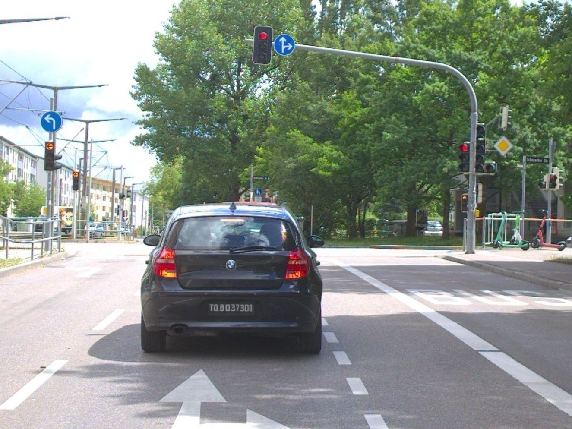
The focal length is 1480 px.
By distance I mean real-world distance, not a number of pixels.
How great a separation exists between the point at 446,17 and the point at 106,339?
2266 inches

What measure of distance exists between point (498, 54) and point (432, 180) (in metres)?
9.51

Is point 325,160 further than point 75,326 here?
Yes

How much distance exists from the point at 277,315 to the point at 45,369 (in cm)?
212

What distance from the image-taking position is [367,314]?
745 inches

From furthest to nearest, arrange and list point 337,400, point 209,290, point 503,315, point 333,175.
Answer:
point 333,175, point 503,315, point 209,290, point 337,400

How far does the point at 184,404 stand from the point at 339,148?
6530 centimetres

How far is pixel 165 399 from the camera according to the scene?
11210 millimetres

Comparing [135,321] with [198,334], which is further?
[135,321]

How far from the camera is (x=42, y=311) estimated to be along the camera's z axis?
18997 mm

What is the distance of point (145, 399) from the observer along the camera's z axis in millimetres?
11180

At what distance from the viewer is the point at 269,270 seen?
13304mm

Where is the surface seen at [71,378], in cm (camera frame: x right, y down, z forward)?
(-178, 135, 1225)

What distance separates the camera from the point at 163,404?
35.5 ft

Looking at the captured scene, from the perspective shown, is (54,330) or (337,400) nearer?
(337,400)

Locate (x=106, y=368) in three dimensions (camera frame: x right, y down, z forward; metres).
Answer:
(-1.56, 1.34, 12.92)

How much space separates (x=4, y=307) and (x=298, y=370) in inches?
293

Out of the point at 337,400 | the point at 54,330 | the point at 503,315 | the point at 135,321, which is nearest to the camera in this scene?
the point at 337,400

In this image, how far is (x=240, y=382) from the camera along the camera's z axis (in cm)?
1207

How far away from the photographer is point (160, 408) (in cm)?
1066

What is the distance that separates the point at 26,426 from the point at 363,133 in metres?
69.2

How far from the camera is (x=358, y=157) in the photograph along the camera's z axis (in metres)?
76.0

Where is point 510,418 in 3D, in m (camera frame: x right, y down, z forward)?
(1.56, 1.41, 10.29)
